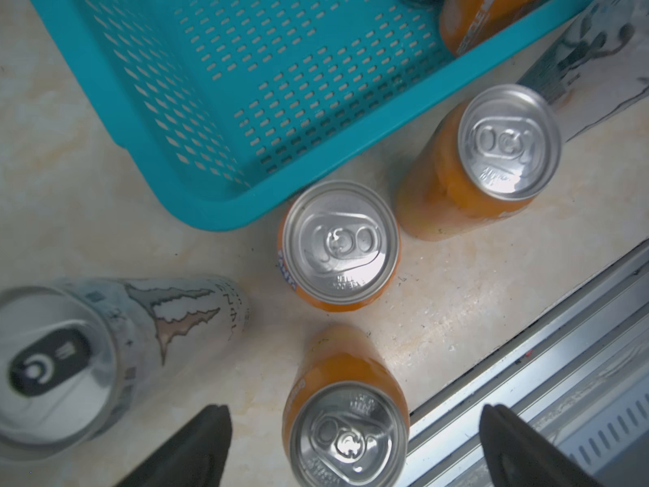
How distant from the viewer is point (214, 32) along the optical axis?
25.0cm

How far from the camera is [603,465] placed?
8.44 inches

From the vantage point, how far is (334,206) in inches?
4.87

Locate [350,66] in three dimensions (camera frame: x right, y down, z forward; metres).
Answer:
(0.025, -0.146, 0.246)

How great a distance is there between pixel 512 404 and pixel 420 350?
9.5cm

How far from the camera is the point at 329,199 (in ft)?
0.41

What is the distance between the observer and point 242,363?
0.23 metres

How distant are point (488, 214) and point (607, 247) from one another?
0.21 metres

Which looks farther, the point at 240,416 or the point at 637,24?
the point at 240,416

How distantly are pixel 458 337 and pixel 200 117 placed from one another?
0.873 ft

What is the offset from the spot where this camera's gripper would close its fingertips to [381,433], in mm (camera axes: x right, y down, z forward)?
(18, 24, 22)

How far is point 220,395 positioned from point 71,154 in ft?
0.73

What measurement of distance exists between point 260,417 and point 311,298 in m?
0.16

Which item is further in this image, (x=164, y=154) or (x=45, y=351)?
(x=164, y=154)

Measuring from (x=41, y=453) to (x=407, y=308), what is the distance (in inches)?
8.49

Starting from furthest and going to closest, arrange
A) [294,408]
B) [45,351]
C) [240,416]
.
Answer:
[240,416], [294,408], [45,351]

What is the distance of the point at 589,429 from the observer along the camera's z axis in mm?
218

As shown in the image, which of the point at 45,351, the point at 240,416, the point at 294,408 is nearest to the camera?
the point at 45,351

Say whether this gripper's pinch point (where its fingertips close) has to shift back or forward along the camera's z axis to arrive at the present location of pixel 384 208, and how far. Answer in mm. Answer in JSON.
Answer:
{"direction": "forward", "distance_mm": 31}

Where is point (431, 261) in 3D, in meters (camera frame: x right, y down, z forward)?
(0.096, 0.016, 0.234)

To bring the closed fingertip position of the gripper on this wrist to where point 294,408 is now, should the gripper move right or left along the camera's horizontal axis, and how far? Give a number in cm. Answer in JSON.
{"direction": "left", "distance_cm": 2.1}

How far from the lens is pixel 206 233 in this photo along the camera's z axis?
0.24m

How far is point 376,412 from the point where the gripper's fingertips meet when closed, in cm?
3.1

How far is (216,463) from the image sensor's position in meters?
0.09

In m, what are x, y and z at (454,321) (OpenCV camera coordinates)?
(0.116, 0.065, 0.231)

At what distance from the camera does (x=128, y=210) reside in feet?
0.79

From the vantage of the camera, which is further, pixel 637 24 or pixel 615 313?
pixel 615 313
